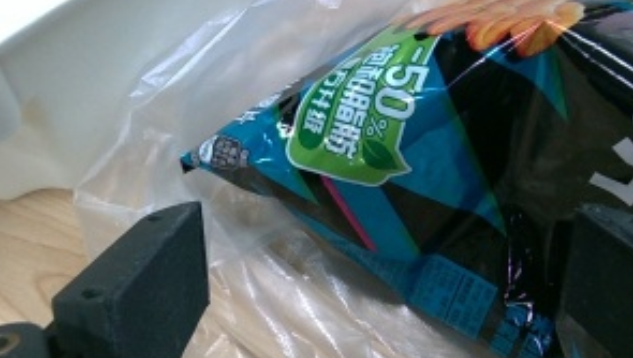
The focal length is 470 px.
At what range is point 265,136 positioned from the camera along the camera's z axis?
14.2cm

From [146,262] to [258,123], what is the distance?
0.077m

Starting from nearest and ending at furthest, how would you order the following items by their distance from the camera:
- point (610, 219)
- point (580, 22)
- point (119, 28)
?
point (610, 219) → point (580, 22) → point (119, 28)

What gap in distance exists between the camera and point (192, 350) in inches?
5.77

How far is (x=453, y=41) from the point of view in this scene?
0.401ft

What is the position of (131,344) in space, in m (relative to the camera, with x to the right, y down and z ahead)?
(-0.026, 0.024, 0.068)

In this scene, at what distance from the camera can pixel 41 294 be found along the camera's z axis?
153 millimetres

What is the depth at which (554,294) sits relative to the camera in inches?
5.26

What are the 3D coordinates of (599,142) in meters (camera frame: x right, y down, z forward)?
(0.068, -0.009, 0.108)

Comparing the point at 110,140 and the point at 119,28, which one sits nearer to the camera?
the point at 119,28

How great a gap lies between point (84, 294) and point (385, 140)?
8.6 cm

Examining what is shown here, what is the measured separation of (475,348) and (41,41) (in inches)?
6.35

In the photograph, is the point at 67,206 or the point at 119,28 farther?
the point at 67,206

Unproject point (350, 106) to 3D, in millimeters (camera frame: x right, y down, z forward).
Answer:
(10, -20, 132)

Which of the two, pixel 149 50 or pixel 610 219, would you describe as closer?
pixel 610 219

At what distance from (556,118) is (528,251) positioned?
44 mm

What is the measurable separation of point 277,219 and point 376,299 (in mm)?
47

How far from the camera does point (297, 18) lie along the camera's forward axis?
16.0 centimetres

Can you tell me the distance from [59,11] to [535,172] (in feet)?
0.422

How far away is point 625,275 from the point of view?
73 millimetres

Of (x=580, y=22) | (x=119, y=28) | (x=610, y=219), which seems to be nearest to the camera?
(x=610, y=219)

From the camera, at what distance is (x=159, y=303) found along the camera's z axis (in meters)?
0.077

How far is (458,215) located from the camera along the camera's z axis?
14.2 centimetres
